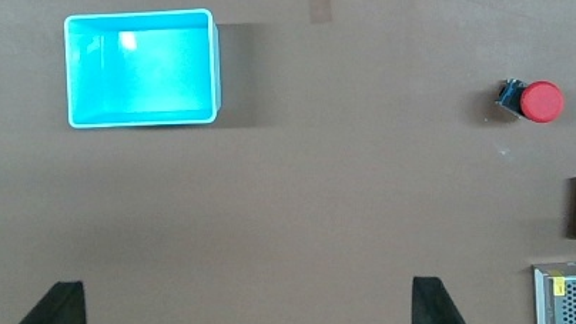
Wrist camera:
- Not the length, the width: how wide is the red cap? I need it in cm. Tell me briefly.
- Roughly 3.9 centimeters.
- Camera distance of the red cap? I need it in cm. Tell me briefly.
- Maybe 50.2 centimeters.
